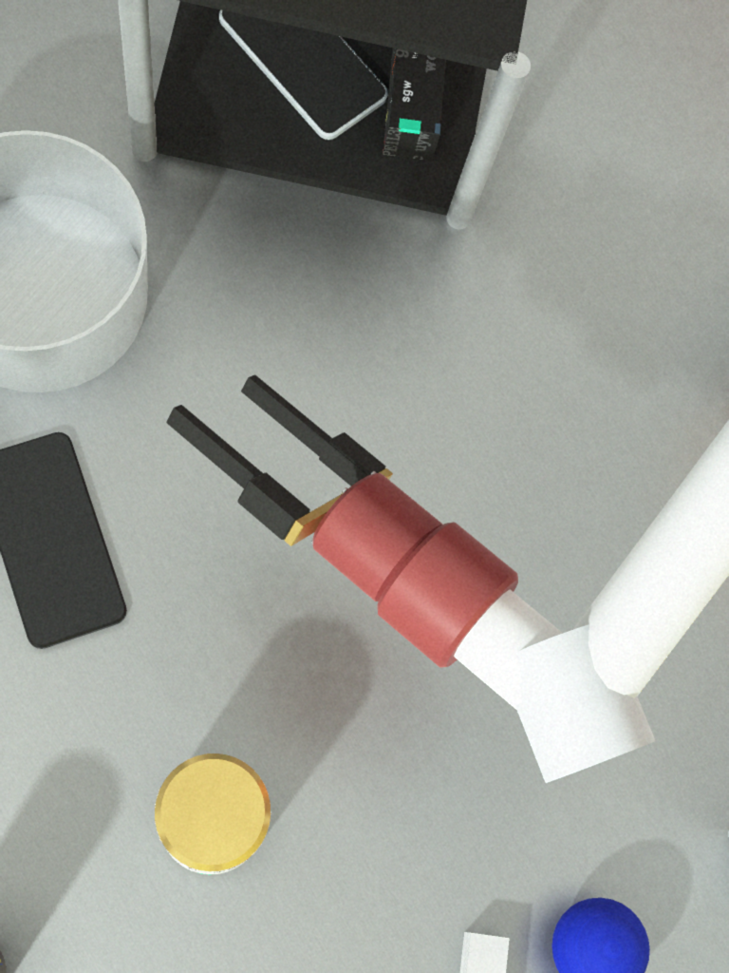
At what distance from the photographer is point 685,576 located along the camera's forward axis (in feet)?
2.673

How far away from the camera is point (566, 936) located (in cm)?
100.2

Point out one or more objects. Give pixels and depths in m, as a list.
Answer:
- phone (54, 543): 1.079 m
- ball (600, 939): 0.988 m

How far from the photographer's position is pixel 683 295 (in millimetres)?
1195

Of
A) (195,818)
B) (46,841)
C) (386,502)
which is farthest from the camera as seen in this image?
(46,841)

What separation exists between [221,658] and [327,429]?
19.3 cm

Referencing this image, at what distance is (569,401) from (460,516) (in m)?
0.130

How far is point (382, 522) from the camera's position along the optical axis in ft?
2.809

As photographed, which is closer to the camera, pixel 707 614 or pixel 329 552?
pixel 329 552

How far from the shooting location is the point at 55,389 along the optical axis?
1114 millimetres

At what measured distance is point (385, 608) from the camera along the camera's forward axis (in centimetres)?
85.7

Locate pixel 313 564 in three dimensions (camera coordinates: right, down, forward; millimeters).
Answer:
(-38, 58, 1104)

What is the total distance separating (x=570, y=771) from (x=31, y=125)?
68.4 cm

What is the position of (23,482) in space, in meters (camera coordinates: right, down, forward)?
(-0.252, -0.003, 1.089)

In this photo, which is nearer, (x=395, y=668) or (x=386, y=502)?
(x=386, y=502)

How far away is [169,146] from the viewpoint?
117.0 cm

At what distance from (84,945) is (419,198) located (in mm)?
617

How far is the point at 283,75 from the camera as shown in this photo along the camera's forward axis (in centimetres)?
118.8
